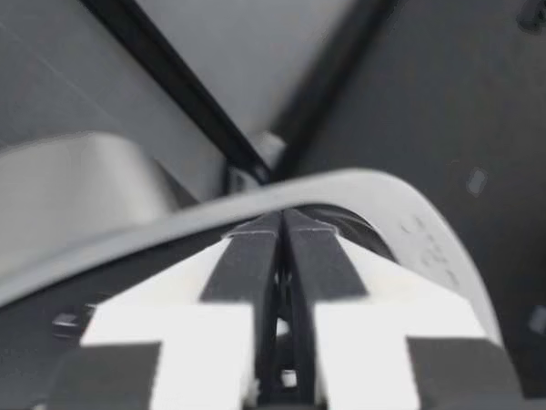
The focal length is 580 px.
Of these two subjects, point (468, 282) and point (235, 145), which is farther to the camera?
point (235, 145)

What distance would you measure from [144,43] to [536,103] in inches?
12.43

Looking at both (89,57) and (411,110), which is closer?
(89,57)

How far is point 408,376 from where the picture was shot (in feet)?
0.189

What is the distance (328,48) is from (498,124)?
163mm

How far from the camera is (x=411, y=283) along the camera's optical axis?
0.077 metres

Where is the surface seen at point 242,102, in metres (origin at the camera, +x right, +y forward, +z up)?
(-0.024, 0.466, 0.082)

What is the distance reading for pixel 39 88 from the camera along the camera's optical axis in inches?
13.26

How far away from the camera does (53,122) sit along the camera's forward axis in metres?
0.354

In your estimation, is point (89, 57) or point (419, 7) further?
point (419, 7)

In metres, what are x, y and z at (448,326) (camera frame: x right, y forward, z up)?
(0.020, 0.065, -0.014)

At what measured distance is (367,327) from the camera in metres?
0.065

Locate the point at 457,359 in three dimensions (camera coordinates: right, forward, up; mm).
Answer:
(19, 60, -16)

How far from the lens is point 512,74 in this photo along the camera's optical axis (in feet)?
1.585

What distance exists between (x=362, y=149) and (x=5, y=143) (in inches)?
11.38

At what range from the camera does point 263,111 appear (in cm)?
49.6

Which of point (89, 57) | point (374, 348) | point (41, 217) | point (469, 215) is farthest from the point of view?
point (469, 215)

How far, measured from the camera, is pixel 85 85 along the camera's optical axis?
35.9cm

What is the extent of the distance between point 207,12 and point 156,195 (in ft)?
0.641

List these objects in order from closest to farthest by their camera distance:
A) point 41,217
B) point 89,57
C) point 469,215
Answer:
point 41,217 → point 89,57 → point 469,215

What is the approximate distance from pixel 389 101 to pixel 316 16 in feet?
0.321

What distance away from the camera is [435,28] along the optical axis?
521 millimetres

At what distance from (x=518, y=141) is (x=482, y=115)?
3.7 centimetres
